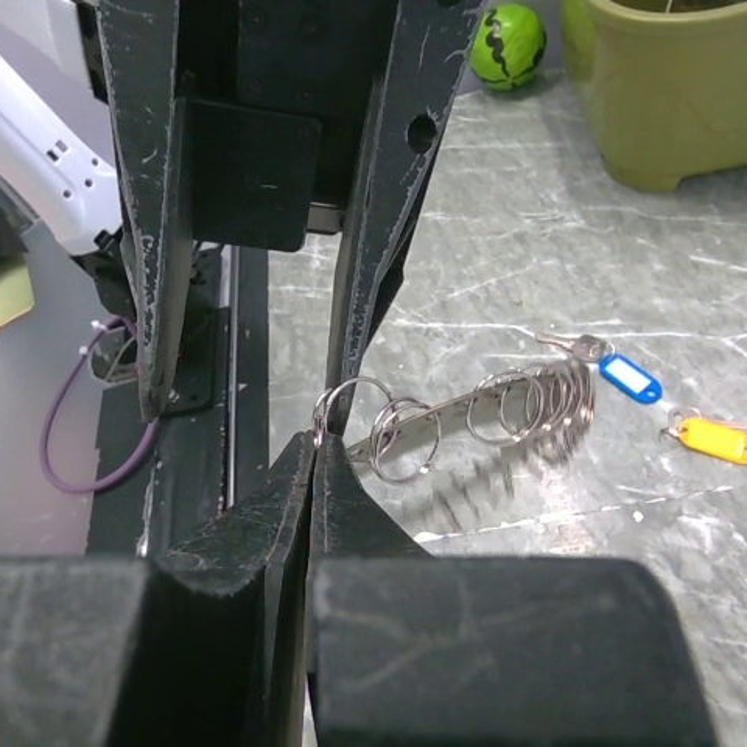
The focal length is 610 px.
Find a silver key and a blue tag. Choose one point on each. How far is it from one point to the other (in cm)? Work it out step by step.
Silver key: at (587, 349), depth: about 47.3 cm
Blue tag: at (618, 369), depth: about 45.1 cm
Offset across the image: about 2.1 cm
Depth offset = 47.3 - 45.1 = 2.2 cm
Straight-line distance = sqrt(offset across the image^2 + depth offset^2) = sqrt(2.1^2 + 2.2^2) = 3.0 cm
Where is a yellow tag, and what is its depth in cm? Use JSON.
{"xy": [716, 439], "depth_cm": 40.5}
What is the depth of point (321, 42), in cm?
16.3
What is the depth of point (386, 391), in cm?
48.7
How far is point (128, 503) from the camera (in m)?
0.506
